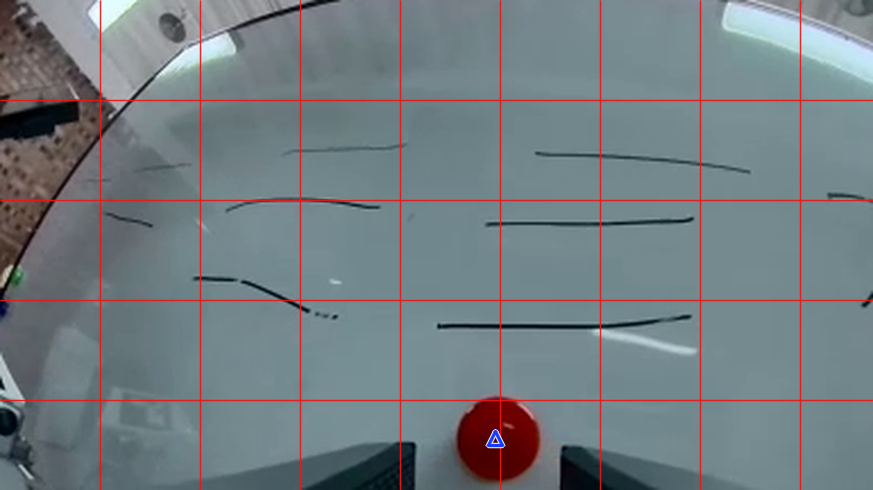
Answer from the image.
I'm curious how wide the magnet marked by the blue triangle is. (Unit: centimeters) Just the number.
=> 3.0
